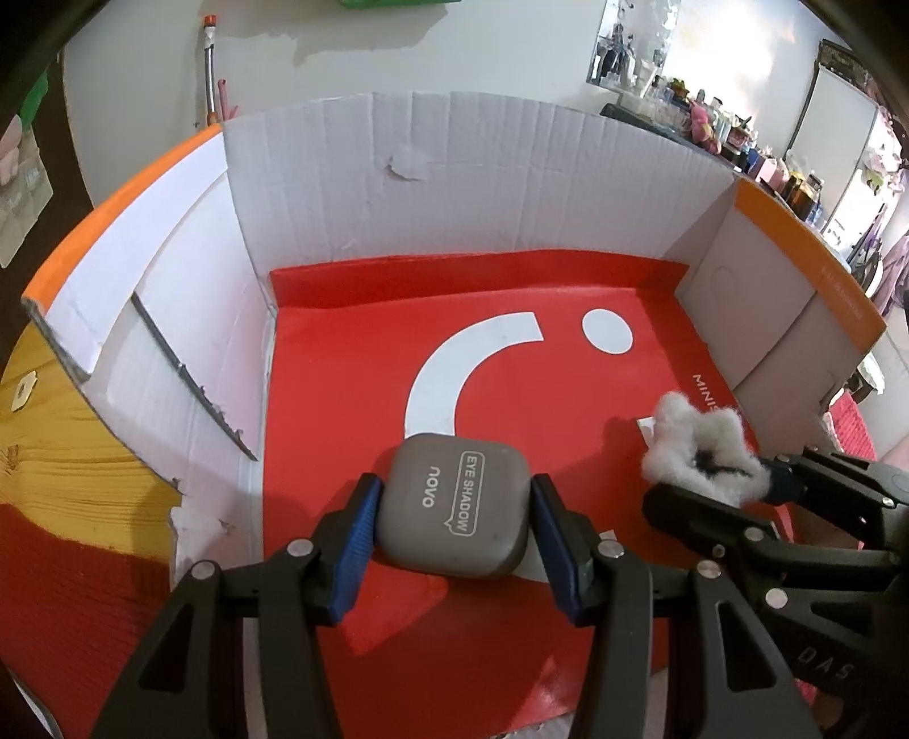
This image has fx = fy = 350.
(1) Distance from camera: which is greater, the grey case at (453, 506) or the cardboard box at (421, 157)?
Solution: The cardboard box is further.
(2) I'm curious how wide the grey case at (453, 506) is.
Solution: Approximately 0.047 m.
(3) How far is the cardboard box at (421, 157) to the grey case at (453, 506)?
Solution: My estimate is 0.138 m.
